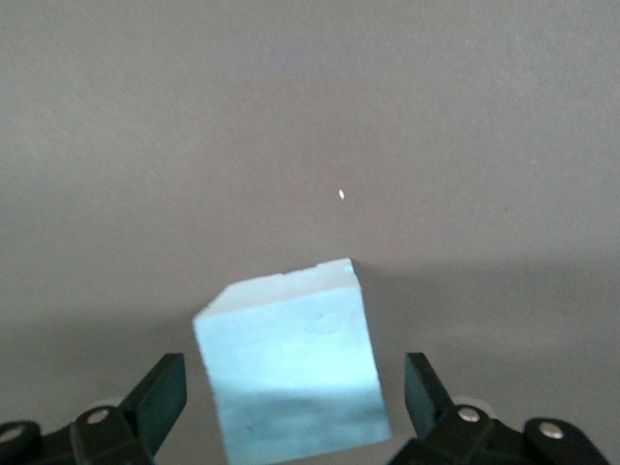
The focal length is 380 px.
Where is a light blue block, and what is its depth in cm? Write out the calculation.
Position in the image: (283, 339)
Endpoints: (211, 383), (370, 348)
Apparent size = sqrt((370 - 211)^2 + (383 - 348)^2) = 163 px
Actual size: about 5.9 cm
Depth = focal length * actual size / apparent size = 380 * 5.9 / 163 = 13.8 cm
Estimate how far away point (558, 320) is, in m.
0.196
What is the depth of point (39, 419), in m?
0.203
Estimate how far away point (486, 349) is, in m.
0.198
